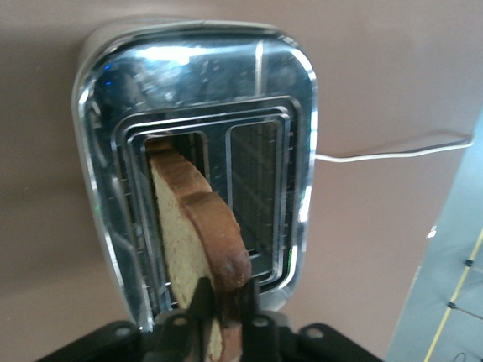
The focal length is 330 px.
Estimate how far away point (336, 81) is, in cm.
44.6
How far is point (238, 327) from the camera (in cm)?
15.9
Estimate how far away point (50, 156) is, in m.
0.333
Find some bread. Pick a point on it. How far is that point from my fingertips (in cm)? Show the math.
Where the fingertips would meet: at (230, 298), depth ≈ 16.4 cm
Bread: at (203, 245), depth ≈ 14.9 cm
Forward = object depth − fingertip depth = 14.9 − 16.4 = -1.5 cm
Right of the fingertips ≈ -1.1 cm
Down from the fingertips ≈ -3.0 cm
Straight-line distance = √(forward² + right² + down²) = √((-1.5)² + (-1.1)² + (-3.0)²) = 3.5 cm
